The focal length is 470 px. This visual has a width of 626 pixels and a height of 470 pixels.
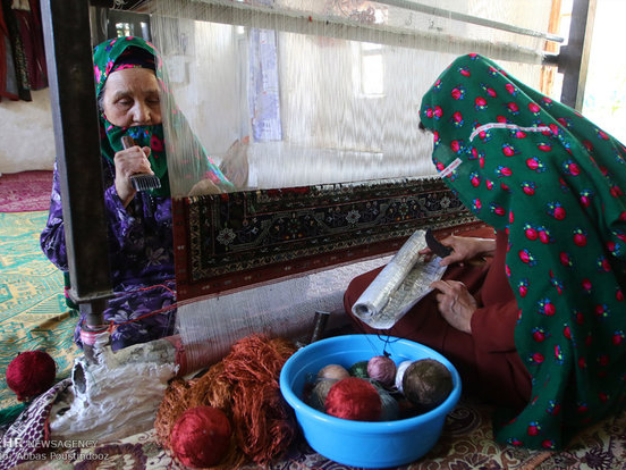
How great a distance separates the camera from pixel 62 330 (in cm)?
178

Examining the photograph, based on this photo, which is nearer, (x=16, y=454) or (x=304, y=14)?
(x=16, y=454)

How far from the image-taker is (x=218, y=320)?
1.40m

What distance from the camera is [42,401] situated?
1210 mm

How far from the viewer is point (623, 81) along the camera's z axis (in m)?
2.76

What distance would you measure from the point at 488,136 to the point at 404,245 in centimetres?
57

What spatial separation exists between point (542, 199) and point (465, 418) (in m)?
0.64

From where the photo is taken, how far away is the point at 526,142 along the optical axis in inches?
40.6

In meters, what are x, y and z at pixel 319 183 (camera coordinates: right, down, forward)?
(0.02, -0.16, 1.48)

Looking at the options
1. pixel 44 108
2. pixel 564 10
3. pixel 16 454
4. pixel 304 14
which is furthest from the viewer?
pixel 44 108

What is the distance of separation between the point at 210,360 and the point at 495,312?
0.82 m

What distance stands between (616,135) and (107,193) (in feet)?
9.52

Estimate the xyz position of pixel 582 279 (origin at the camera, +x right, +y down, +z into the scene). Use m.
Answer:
(0.59, 0.10, 1.02)

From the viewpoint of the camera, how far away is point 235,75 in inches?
50.2

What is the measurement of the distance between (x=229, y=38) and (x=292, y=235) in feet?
1.94

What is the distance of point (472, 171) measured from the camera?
3.64 ft

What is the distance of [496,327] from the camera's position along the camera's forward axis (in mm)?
1180

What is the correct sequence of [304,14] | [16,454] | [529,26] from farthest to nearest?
[529,26] > [304,14] > [16,454]

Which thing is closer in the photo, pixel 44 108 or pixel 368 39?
pixel 368 39

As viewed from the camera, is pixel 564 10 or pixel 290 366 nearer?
pixel 290 366

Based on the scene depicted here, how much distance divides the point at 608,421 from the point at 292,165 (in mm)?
1134

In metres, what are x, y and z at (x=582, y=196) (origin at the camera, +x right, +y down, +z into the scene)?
(0.58, -0.08, 1.00)

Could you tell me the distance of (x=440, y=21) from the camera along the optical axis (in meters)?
1.62
